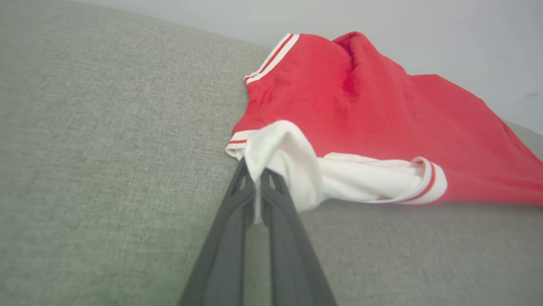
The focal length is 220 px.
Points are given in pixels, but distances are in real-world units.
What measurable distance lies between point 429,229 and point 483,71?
1.600ft

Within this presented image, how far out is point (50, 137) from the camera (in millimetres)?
128

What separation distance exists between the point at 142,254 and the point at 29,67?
6.94 inches

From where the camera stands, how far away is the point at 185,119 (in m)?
0.17

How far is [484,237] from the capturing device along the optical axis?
0.18 m

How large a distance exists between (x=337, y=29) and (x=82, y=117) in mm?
414

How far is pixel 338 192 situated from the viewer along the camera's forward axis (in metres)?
0.15

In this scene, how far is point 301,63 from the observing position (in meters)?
0.24

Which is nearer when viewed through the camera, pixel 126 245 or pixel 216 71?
pixel 126 245

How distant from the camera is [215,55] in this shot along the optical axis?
23.3cm

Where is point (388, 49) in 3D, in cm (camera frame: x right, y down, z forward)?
(22.9, -20.3, 42.7)

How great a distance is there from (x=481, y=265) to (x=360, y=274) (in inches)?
4.50

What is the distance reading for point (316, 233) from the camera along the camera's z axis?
0.14 meters

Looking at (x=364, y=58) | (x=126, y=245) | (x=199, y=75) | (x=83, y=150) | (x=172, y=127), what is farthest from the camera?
(x=364, y=58)

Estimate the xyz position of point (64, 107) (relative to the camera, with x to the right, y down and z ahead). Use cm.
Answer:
(-14.3, -3.1, 14.3)

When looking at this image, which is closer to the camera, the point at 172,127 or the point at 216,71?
the point at 172,127

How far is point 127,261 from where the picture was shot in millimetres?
105

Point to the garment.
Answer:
(384, 112)
